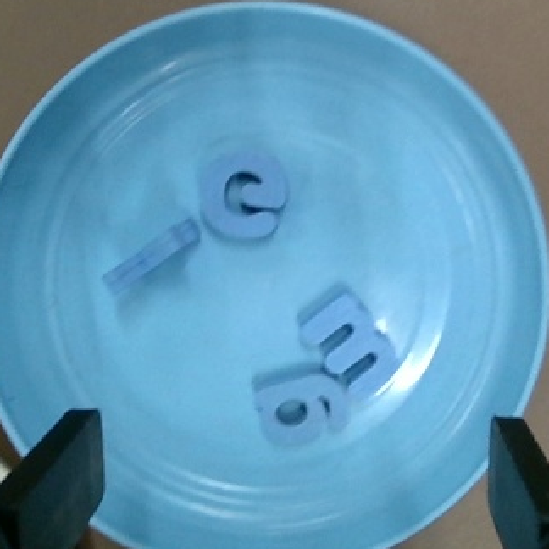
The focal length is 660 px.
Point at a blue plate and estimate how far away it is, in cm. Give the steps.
Pixel: (410, 212)
Edges: (60, 81), (463, 493)
Span in the image = sqrt((463 - 60)**2 + (493 - 81)**2) = 576 px
Actual span ~ 19.6 cm
Distance from the camera = focal length * actual span / span in the image = 660 * 19.6 / 576 = 22.5 cm
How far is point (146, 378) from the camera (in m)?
0.242
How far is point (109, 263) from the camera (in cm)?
24.1
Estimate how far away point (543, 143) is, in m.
0.251
